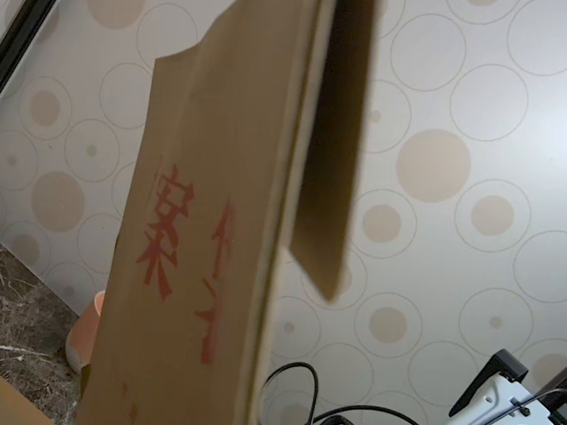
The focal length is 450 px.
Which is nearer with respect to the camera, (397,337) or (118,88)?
(118,88)

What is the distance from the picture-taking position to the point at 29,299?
2.161ft

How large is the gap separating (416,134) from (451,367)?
35.6 centimetres

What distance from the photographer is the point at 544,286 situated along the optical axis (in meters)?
0.78

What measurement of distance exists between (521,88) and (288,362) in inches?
21.15

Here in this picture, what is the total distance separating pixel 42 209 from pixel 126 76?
277 millimetres

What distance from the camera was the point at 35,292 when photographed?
67.9cm

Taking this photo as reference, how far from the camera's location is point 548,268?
770 millimetres

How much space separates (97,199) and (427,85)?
569mm

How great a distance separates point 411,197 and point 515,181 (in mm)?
146

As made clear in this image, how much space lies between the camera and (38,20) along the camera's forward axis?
0.70 m

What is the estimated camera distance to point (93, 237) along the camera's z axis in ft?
2.53

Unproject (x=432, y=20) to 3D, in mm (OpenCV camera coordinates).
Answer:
(213, -270, 720)

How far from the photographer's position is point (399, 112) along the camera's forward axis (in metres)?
0.74

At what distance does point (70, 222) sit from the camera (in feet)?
2.52

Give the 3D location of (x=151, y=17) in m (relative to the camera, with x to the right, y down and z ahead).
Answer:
(-0.224, -0.306, 0.718)

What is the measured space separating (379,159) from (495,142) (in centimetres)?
16.5

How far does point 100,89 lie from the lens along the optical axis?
735mm

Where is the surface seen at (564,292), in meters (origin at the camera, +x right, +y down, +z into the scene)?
(0.410, 0.111, 0.776)
